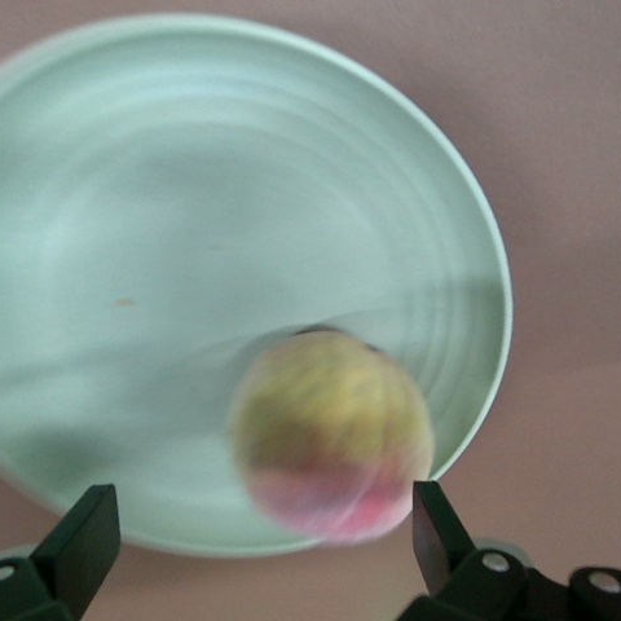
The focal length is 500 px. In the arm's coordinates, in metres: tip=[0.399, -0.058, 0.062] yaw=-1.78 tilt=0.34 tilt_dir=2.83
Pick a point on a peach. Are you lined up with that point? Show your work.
Peach: at (331, 434)
Spot straight below the gripper: (268, 477)
Error right in the image ≈ 0.021 m
Error up in the image ≈ 0.016 m
Image right, in the arm's axes = (cos(yaw), sin(yaw)) = (cos(-1.78), sin(-1.78)) = (-0.208, -0.978)
Image up, in the arm's axes = (-sin(yaw), cos(yaw)) = (0.978, -0.208)
Move = error right · image right + error up · image up = 0.021 · (-0.208, -0.978) + 0.016 · (0.978, -0.208) = (0.011, -0.024) m
Goal = tip + move = (0.399, -0.058) + (0.011, -0.024) = (0.410, -0.082) m
Length of the move = √(0.011² + (-0.024)²) = 0.026 m
Lined up (within 0.02 m)? 0.026 ≥ 0.02, so no
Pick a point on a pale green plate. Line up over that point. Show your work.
Pale green plate: at (159, 194)
Spot straight below the gripper: (268, 477)
Error right in the image ≈ -0.042 m
Error up in the image ≈ 0.083 m
Image right, in the arm's axes = (cos(yaw), sin(yaw)) = (cos(-1.78), sin(-1.78)) = (-0.208, -0.978)
Image up, in the arm's axes = (-sin(yaw), cos(yaw)) = (0.978, -0.208)
Move = error right · image right + error up · image up = -0.042 · (-0.208, -0.978) + 0.083 · (0.978, -0.208) = (0.090, 0.024) m
Goal = tip + move = (0.399, -0.058) + (0.090, 0.024) = (0.489, -0.034) m
Length of the move = √(0.090² + 0.024²) = 0.093 m
Lined up already (within 0.02 m)? 0.093 ≥ 0.02, so no
